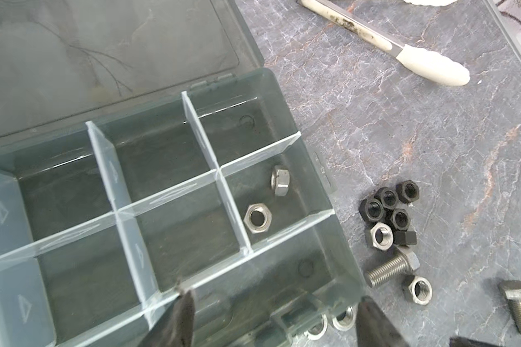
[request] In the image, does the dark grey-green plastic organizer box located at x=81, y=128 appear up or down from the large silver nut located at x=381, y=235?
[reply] up
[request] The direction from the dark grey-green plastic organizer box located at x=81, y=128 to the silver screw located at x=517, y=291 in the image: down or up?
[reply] down
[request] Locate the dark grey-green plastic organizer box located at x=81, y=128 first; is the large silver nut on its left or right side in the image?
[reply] right
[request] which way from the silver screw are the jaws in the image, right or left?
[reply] left
